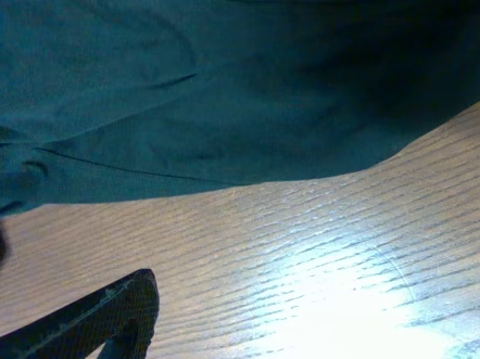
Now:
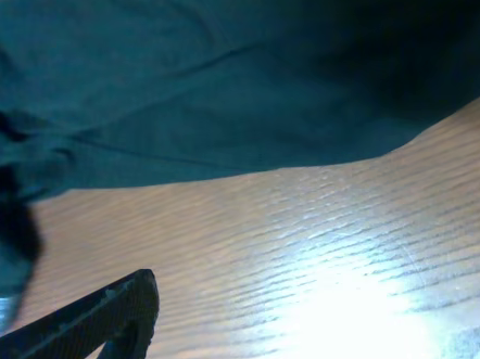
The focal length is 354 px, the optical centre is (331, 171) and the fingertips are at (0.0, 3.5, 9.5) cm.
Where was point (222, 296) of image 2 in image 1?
[207, 314]
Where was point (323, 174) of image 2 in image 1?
[309, 187]
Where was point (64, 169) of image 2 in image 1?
[37, 183]
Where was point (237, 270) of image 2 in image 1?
[222, 286]
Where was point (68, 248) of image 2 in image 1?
[44, 266]
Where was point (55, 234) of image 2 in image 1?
[29, 251]
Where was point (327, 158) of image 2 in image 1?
[313, 171]
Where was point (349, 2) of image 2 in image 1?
[333, 11]
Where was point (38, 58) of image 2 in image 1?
[11, 66]
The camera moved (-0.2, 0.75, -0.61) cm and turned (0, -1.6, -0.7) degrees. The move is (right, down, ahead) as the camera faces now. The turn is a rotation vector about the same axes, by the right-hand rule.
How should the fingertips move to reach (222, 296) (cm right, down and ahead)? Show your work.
Same point in image 1: (207, 314)
Lens distortion: small
Without the rotation = (207, 314) rotated by (0, 1.6, 0.7) degrees = (216, 311)
Disparity in y = 311 - 296 = 15 px
Pixels from centre = 311 - 171 = 140 px
Depth = (focal length × move down - pixels from centre × move ahead) / disparity = (354 × 0.75 - 140 × (-0.61)) / 15 = (265.5 - (-85.4)) / 15 = 350.9 / 15 = 23.4 cm
Right of the camera = (x - centre x) × depth / focal length = (222 - 331) × 23.4 / 354 = -7.2 cm
Down from the camera = (y - centre y) × depth / focal length = (296 - 171) × 23.4 / 354 = 8.3 cm
Offset = (right, down, depth) - fingertips = (-7.2, 8.3, 23.4) - (0.0, 3.5, 9.5) = (-7.2, 4.8, 13.9) cm
Is that point where the fingertips would close? no
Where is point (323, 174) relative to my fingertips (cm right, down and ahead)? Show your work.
Same point in image 1: (309, 187)
Lens distortion: small
Without the rotation = (309, 187) rotated by (0, 1.6, 0.7) degrees = (319, 187)
Disparity in y = 187 - 174 = 13 px
Pixels from centre = 187 - 171 = 16 px
Depth = (focal length × move down - pixels from centre × move ahead) / disparity = (354 × 0.75 - 16 × (-0.61)) / 13 = (265.5 - (-9.76)) / 13 = 275.26 / 13 = 21.2 cm
Right of the camera = (x - centre x) × depth / focal length = (323 - 331) × 21.2 / 354 = -0.5 cm
Down from the camera = (y - centre y) × depth / focal length = (174 - 171) × 21.2 / 354 = 0.2 cm
Offset = (right, down, depth) - fingertips = (-0.5, 0.2, 21.2) - (0.0, 3.5, 9.5) = (-0.5, -3.3, 11.7) cm
Is that point where the fingertips would close? no
